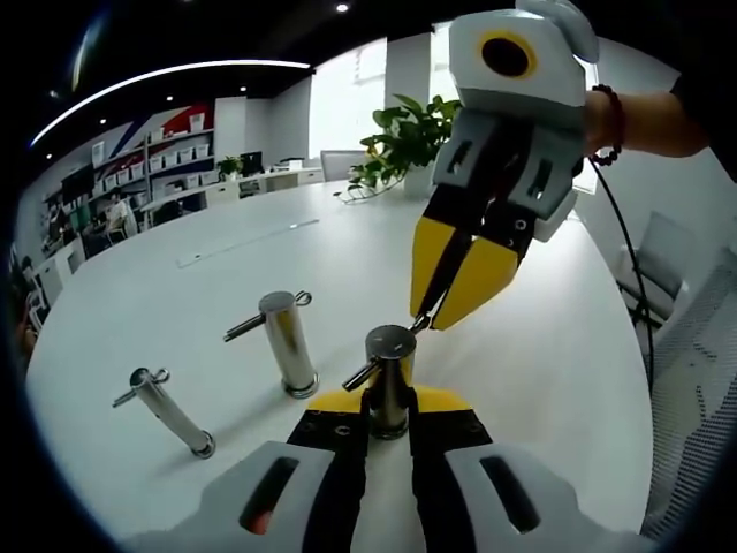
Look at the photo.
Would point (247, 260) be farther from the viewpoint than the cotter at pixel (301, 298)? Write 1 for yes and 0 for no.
1
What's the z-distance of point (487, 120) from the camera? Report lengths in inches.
Around 4.3in.
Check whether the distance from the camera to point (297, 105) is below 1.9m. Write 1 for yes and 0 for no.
0
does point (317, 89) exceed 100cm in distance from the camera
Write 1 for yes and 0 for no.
1
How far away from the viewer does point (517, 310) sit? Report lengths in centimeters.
Around 21.9cm.
